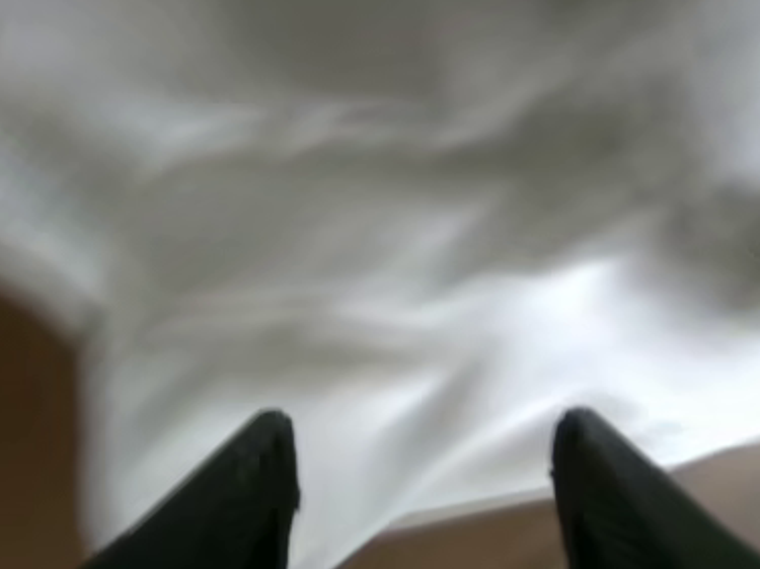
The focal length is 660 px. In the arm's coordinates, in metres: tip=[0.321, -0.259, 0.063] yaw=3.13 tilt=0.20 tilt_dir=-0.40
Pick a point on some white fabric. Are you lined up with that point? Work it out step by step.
White fabric: pixel (454, 138)
Where the gripper would land: (476, 242)
Error right in the picture ≈ -0.006 m
Error up in the picture ≈ 0.025 m
Picture right, in the arm's axes = (cos(yaw), sin(yaw)) = (cos(3.13), sin(3.13)) = (-1.000, 0.012)
Picture up, in the arm's axes = (-sin(yaw), cos(yaw)) = (-0.012, -1.000)
Move = error right × picture right + error up × picture up = -0.006 × (-1.000, 0.012) + 0.025 × (-0.012, -1.000) = (0.006, -0.025) m
New position = tip + move = (0.321, -0.259) + (0.006, -0.025) = (0.327, -0.284) m
Length of the move = √(0.006² + (-0.025)²) = 0.026 m
Lined up (within 0.02 m)? 0.026 ≥ 0.02, so no
